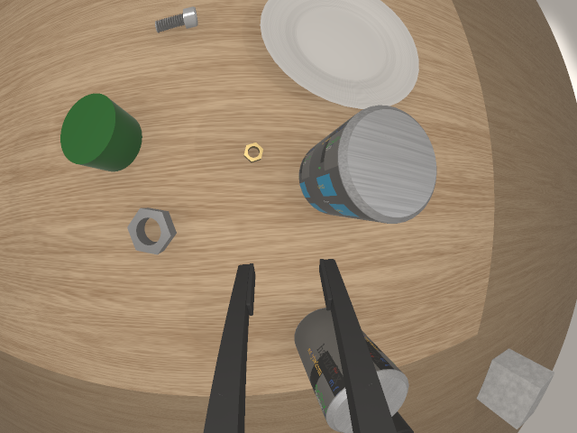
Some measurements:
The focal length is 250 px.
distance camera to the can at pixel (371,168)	5.2 in
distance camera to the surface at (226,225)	9.0 in
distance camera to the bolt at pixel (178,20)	7.4 in
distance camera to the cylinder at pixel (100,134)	5.9 in
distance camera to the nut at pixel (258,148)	8.7 in
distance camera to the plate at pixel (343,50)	9.2 in
